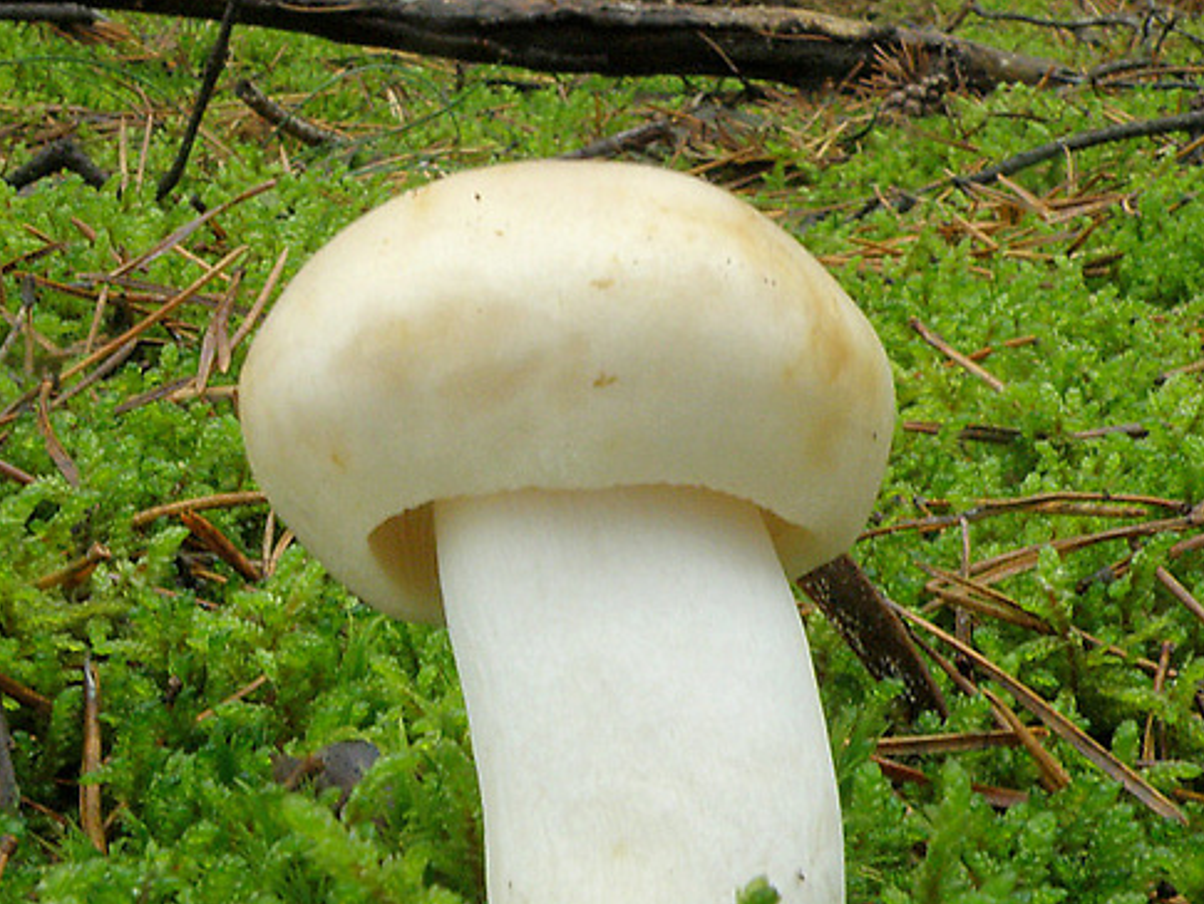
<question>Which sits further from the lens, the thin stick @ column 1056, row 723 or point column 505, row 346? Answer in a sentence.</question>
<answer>Of point column 505, row 346 and the thin stick @ column 1056, row 723, the camera is farther from the thin stick @ column 1056, row 723.</answer>
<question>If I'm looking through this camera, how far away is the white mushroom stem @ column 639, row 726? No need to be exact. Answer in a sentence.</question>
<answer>In camera coordinates, the white mushroom stem @ column 639, row 726 has a depth of 0.19 meters.</answer>
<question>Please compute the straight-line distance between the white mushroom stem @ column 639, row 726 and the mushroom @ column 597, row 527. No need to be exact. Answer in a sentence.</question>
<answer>The distance from the white mushroom stem @ column 639, row 726 to the mushroom @ column 597, row 527 is 0.02 meters.</answer>
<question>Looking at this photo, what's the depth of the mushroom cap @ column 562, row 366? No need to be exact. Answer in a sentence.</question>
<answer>From where the picture was taken, the mushroom cap @ column 562, row 366 is about 0.18 meters away.</answer>
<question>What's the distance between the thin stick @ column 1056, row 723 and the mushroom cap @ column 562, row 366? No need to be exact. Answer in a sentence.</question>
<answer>distance from the thin stick @ column 1056, row 723 to the mushroom cap @ column 562, row 366 is roughly 0.11 meters</answer>
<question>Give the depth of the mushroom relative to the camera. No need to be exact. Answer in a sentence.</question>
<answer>Relative to the camera, the mushroom sits at a depth of 0.19 meters.</answer>
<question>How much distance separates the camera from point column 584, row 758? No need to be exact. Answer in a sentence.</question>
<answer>Judging by eye, point column 584, row 758 is 0.19 meters from the camera.</answer>
